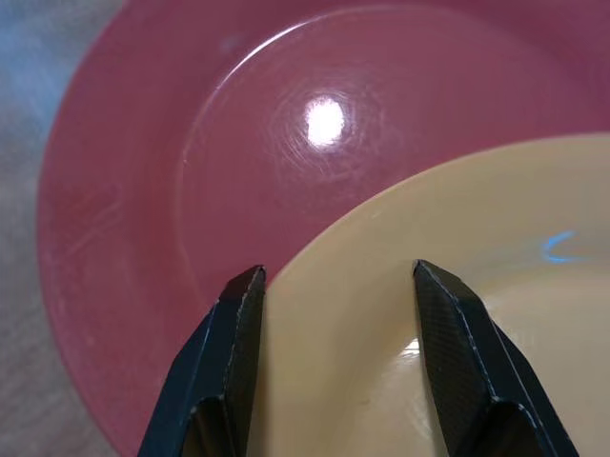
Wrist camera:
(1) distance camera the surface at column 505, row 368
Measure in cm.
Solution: 7.1
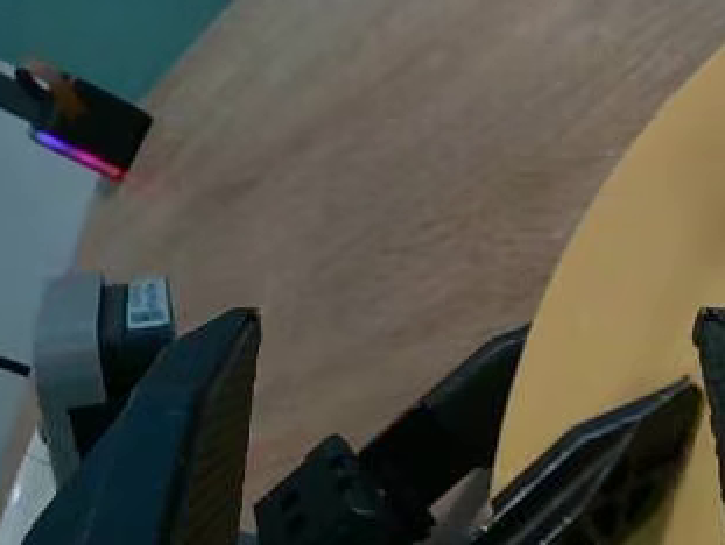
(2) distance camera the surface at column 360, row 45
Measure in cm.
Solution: 47.0
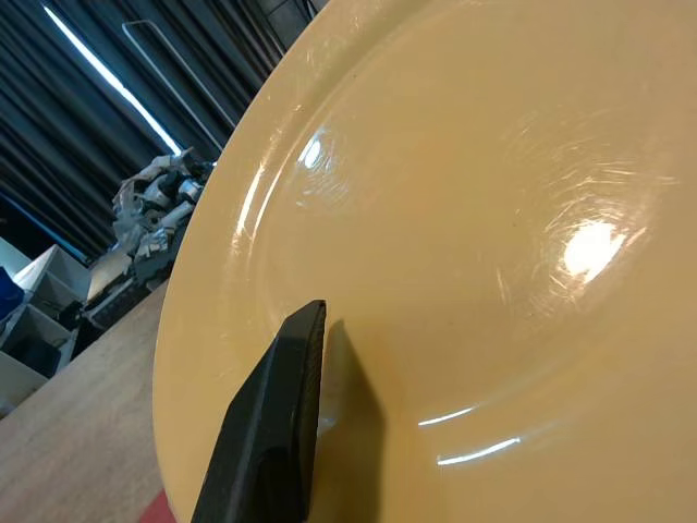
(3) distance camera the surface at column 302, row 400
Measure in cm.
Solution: 8.1
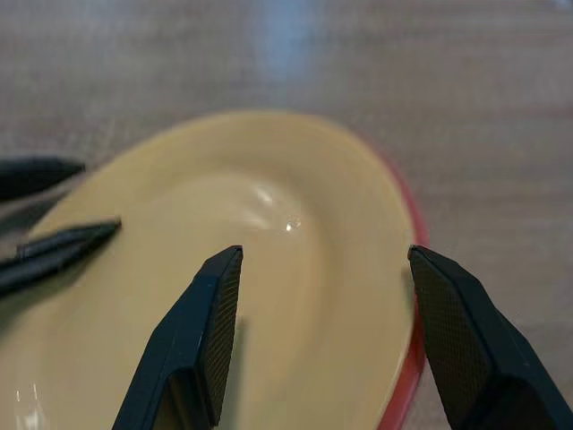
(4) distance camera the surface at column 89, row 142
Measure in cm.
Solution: 22.6
